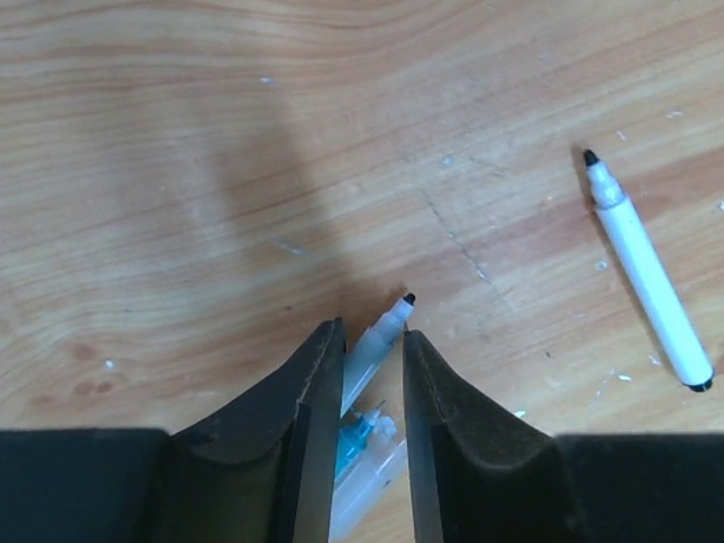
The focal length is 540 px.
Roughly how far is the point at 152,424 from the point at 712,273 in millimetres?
171

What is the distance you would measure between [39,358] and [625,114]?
6.63 inches

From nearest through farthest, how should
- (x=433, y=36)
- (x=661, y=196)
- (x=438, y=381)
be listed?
(x=438, y=381) < (x=433, y=36) < (x=661, y=196)

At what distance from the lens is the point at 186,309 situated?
5.67 inches

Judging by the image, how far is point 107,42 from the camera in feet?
0.401

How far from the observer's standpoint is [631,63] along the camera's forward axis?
137 millimetres

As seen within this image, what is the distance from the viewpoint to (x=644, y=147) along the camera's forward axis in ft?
0.476

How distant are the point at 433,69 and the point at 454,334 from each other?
0.072 metres

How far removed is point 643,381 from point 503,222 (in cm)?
7.4

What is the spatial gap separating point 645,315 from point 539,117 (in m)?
0.070

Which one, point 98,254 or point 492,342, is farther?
point 492,342

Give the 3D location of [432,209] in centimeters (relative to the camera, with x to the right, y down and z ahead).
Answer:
(1.9, -1.6, 14.4)

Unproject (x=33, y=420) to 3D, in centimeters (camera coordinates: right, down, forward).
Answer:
(-9.0, 4.1, 14.9)

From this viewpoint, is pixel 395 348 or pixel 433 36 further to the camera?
pixel 395 348

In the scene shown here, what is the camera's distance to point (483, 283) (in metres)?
0.152

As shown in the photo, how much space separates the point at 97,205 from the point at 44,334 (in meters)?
0.038

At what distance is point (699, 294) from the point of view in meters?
0.162

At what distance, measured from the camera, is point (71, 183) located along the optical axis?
131mm

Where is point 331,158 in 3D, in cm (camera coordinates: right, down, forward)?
(-0.8, -2.8, 13.6)

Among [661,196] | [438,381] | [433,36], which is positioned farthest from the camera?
[661,196]

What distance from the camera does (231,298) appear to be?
145mm

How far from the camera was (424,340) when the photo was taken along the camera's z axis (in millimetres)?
130

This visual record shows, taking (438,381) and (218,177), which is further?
(218,177)
